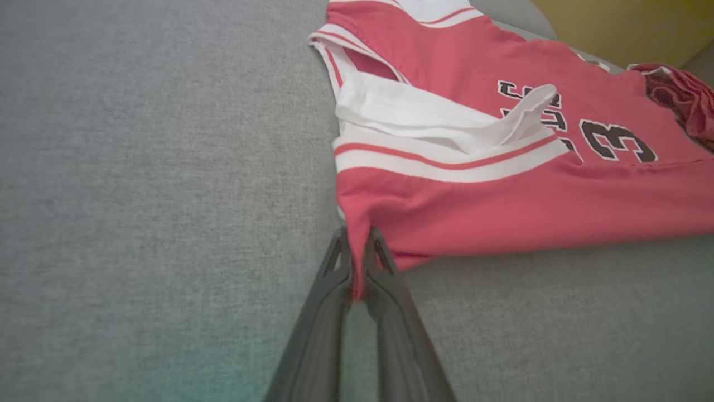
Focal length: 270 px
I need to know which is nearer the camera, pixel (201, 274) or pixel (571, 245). Pixel (201, 274)
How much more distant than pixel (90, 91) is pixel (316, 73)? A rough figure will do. 45mm
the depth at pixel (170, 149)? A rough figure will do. 119mm
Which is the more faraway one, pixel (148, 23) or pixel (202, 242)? Pixel (148, 23)
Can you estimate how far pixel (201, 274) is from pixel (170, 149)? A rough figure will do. 59mm
